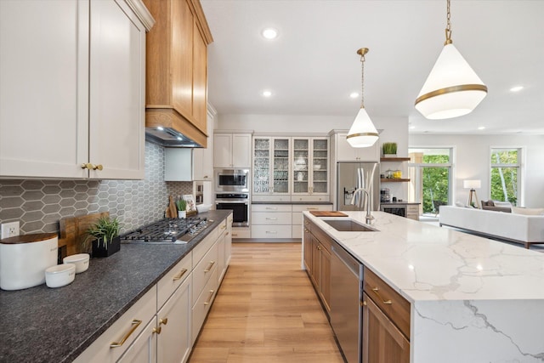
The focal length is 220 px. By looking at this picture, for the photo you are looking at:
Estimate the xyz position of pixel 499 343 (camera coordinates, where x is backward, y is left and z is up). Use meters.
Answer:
(-0.82, -0.84, -0.59)

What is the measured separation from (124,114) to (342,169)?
413cm

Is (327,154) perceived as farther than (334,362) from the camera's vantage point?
Yes

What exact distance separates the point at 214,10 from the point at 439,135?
315 inches

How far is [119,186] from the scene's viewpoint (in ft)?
5.63

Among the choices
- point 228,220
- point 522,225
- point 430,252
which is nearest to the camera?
point 430,252

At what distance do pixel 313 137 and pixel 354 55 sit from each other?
7.74ft

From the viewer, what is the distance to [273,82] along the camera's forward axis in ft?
11.5

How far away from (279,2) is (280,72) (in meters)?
1.27

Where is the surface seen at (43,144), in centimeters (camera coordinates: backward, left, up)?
(-80, 82, 13)

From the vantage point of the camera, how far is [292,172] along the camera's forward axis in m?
4.98

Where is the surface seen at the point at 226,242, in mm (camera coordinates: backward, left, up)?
(-3109, 634, -853)

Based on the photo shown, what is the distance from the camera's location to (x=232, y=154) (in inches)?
186

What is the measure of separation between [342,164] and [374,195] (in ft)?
3.03

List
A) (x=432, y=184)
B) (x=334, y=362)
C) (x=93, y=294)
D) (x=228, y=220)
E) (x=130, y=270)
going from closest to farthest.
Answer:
(x=93, y=294)
(x=130, y=270)
(x=334, y=362)
(x=228, y=220)
(x=432, y=184)

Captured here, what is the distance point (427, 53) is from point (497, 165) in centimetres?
737

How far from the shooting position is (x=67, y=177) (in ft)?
2.96

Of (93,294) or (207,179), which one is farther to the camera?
(207,179)

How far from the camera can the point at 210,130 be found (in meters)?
3.51

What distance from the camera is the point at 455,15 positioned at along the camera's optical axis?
81.3 inches

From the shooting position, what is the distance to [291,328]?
1.99 meters

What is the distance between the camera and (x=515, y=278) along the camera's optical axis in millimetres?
976

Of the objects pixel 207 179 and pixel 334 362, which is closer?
pixel 334 362
